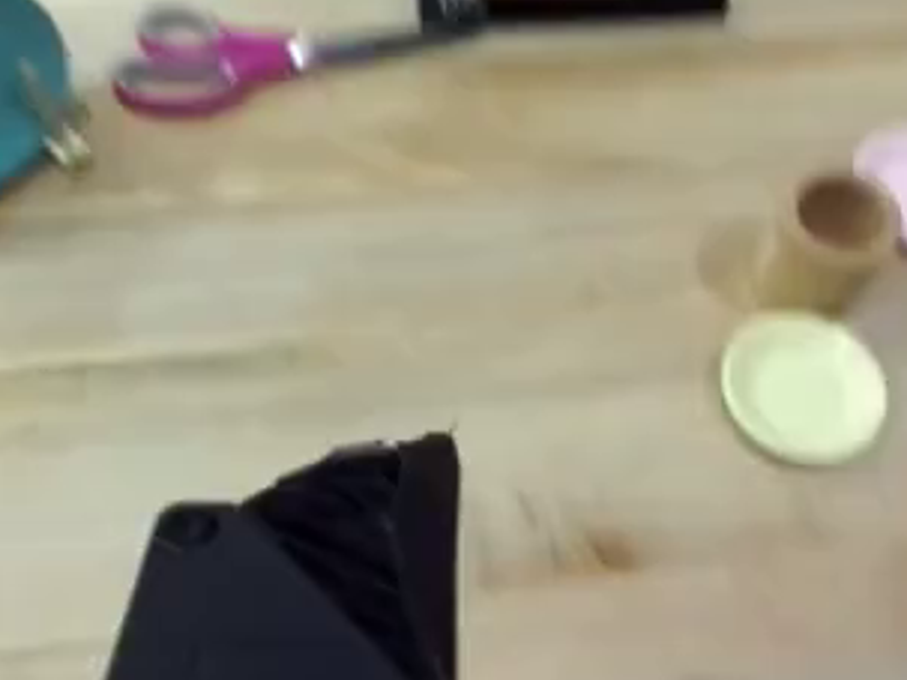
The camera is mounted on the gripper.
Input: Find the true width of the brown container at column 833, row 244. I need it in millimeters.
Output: 53mm
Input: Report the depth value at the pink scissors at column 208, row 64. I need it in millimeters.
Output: 607mm
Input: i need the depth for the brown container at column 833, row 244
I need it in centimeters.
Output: 54.0cm
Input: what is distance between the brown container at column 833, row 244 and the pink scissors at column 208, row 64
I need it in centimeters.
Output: 35.0cm
